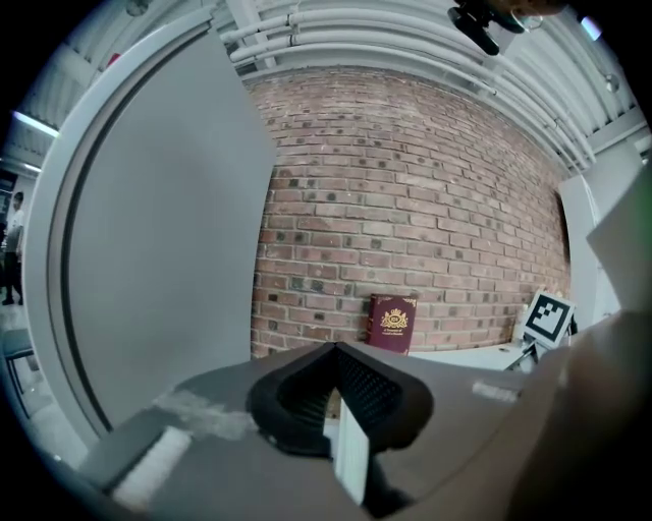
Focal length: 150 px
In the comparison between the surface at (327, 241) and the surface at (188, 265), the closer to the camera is the surface at (188, 265).
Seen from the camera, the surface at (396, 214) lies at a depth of 54.4 cm.
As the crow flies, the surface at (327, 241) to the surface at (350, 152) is 41.2 cm.
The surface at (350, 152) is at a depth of 57.2 cm.
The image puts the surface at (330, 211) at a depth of 56.5 cm.
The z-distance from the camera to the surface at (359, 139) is 57.2 cm.
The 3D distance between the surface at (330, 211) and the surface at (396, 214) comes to 25.4 cm.
